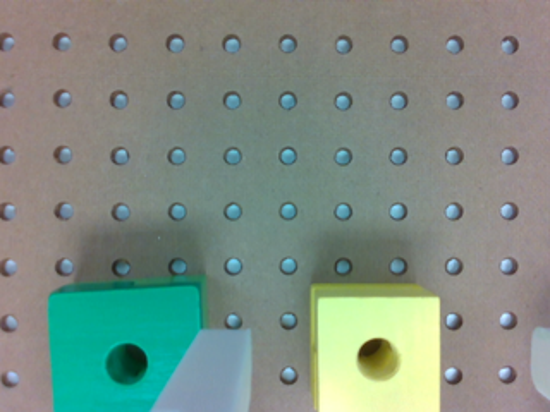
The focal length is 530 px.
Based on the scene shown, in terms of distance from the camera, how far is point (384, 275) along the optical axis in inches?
9.57

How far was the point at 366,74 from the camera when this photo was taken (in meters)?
0.241

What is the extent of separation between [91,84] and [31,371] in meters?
0.132

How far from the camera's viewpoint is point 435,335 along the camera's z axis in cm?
21.3

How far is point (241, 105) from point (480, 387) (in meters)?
0.170

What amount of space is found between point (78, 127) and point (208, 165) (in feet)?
0.199

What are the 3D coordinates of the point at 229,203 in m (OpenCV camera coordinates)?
(-0.021, -0.001, 0.241)

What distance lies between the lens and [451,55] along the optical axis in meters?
0.242

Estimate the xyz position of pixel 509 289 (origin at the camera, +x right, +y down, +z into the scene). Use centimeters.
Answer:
(10.7, 3.9, 24.5)

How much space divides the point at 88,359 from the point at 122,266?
4.6cm

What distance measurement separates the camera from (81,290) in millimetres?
213

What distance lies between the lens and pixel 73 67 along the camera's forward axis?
0.783 feet

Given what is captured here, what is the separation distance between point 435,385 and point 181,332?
0.104 m

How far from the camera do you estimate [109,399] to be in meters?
0.211

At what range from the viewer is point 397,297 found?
21.3 cm

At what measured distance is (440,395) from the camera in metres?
0.246

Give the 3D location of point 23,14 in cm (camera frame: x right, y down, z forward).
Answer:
(-11.3, -8.6, 23.8)

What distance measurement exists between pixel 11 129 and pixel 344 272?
16.4 cm
